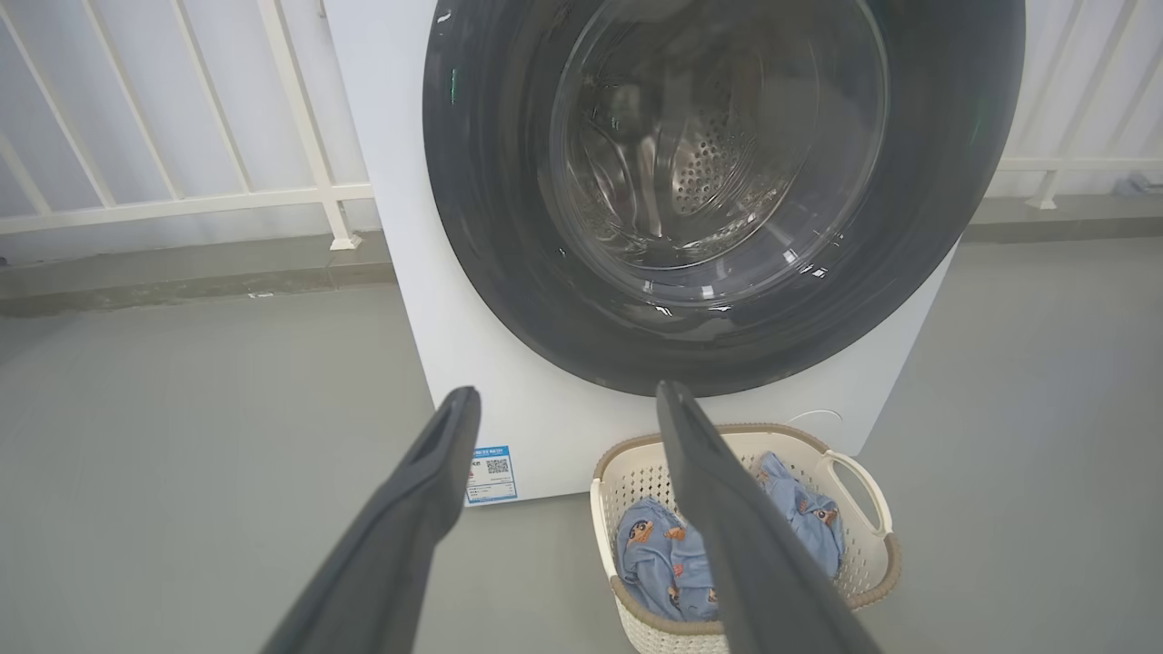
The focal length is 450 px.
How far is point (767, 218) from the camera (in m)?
0.473
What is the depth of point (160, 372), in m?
0.869
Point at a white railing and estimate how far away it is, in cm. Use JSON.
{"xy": [178, 201], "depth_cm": 95.2}
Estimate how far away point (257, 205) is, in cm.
98.3
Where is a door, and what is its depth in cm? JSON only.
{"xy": [491, 228], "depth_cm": 37.8}
